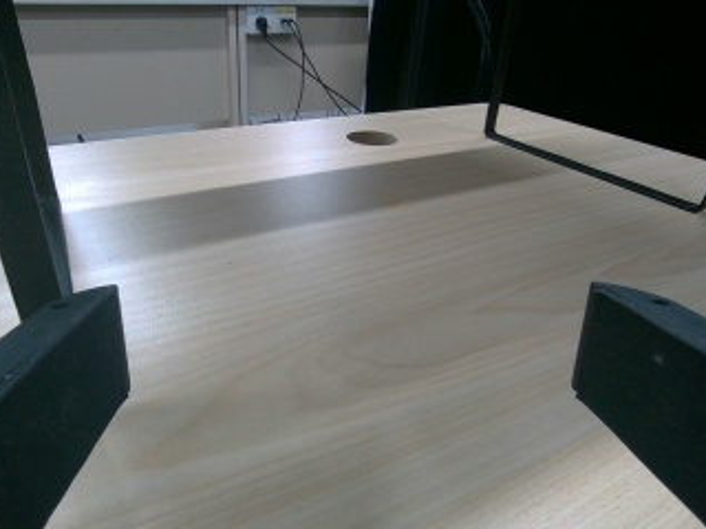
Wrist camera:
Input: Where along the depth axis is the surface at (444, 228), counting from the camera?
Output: approx. 0.381 meters
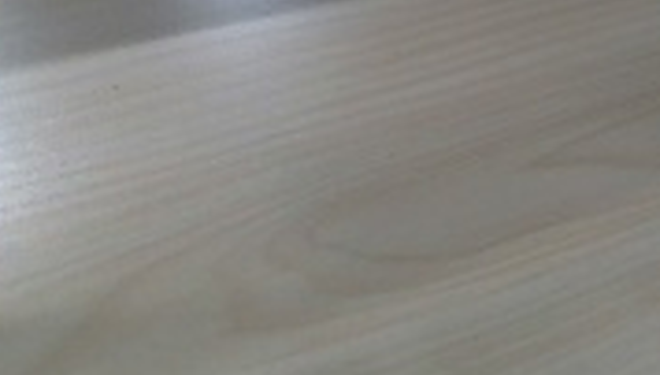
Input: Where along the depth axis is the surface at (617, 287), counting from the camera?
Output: approx. 0.242 meters
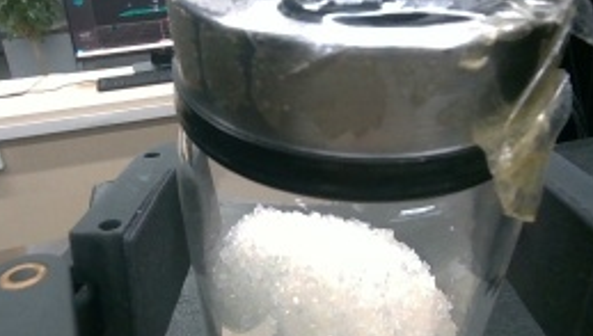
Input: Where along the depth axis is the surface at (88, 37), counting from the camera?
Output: approx. 1.656 meters
